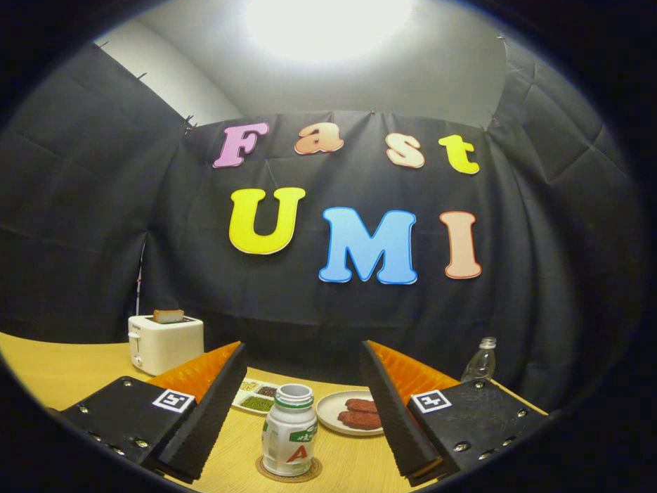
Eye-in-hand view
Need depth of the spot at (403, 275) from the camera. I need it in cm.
74.8
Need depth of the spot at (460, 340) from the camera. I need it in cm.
65.8
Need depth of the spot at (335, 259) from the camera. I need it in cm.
79.7
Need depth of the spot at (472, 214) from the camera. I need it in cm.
78.1
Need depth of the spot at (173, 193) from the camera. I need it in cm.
102.6
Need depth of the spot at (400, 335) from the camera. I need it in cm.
69.3
